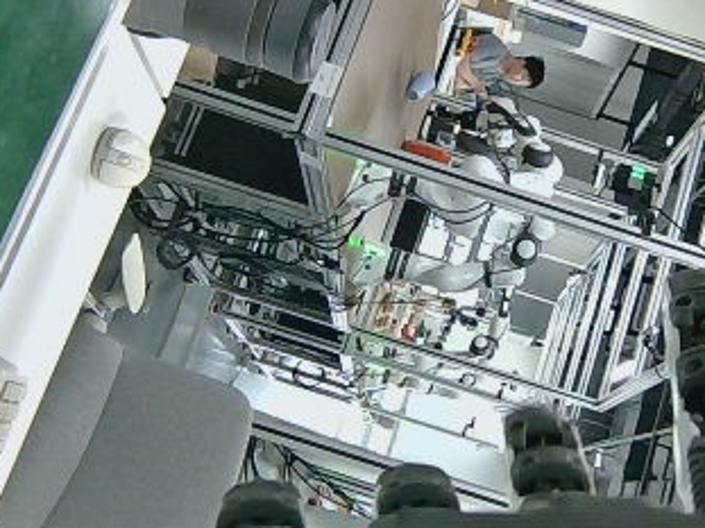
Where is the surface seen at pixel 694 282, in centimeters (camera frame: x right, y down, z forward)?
(7.1, 0.4, 21.3)

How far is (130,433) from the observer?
181.3 cm

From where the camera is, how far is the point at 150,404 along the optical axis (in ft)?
6.025

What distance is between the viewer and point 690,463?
0.193 m

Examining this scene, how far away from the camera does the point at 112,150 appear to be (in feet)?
3.625

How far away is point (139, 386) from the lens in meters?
1.850

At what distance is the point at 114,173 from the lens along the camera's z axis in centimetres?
111.9

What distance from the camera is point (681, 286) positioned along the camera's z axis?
0.700 ft

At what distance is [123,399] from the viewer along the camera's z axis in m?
1.839

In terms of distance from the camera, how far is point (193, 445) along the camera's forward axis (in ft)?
5.938
